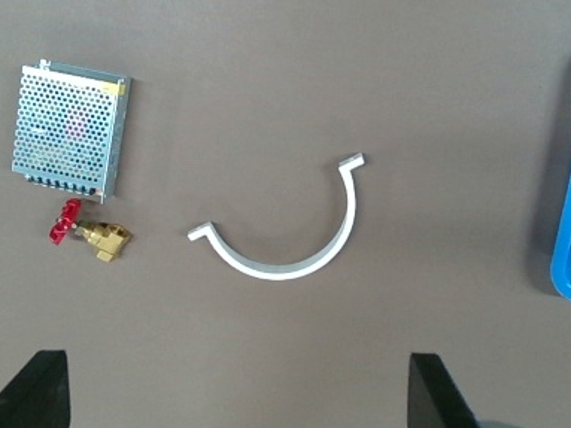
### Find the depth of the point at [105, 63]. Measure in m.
The point at [105, 63] sits about 0.584 metres away.

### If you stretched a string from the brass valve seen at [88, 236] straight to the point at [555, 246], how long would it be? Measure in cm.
About 47.9 centimetres apart.

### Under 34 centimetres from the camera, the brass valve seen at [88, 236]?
No

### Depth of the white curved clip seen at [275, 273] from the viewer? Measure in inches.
24.3 inches, roughly.

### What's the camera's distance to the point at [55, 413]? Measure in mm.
About 147 millimetres.

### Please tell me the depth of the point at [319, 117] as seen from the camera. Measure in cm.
It's about 59.0 centimetres away.

